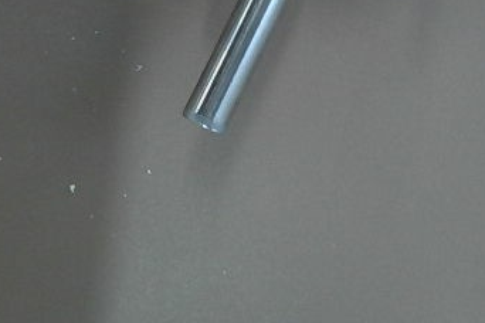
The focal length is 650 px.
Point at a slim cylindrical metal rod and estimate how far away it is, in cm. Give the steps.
Pixel: (243, 38)
Edge pixels: (234, 8), (271, 27)
Span in pixels = √((271 − 234)² + (27 − 8)²) = 42 px
True span ≈ 1.6 cm
Depth = focal length × true span ÷ span in pixels = 650 × 1.6 ÷ 42 = 24.8 cm
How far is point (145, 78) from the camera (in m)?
0.308
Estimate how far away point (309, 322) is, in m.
0.320
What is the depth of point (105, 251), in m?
0.315
